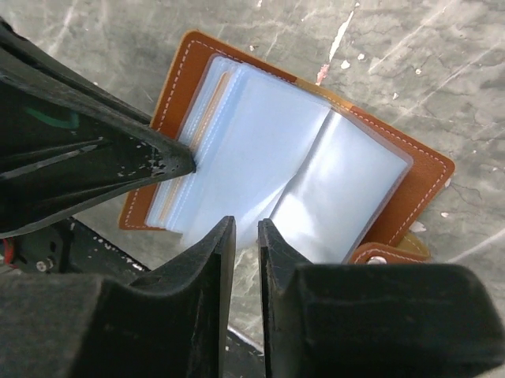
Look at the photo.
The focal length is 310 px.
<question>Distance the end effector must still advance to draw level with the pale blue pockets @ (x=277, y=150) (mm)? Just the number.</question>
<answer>29</answer>
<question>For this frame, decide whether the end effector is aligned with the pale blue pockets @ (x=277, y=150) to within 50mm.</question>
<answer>Yes.</answer>
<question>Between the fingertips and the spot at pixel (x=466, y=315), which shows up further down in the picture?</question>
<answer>The spot at pixel (x=466, y=315).</answer>
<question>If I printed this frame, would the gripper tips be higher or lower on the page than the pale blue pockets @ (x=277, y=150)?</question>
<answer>Lower.</answer>
